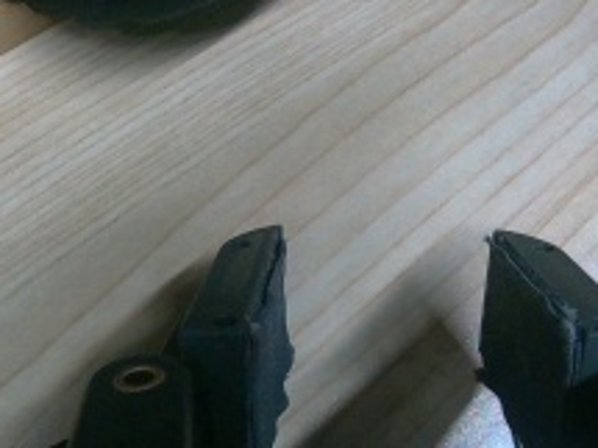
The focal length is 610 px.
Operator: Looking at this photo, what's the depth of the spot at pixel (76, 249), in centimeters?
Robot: 11.6
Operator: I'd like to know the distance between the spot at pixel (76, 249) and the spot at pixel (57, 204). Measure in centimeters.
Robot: 1.0
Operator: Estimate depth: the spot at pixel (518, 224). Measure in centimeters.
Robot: 12.2
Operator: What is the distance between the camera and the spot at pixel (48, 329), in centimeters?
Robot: 11.0
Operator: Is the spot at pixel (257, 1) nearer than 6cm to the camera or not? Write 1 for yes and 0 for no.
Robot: 0
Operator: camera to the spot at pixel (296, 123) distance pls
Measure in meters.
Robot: 0.129
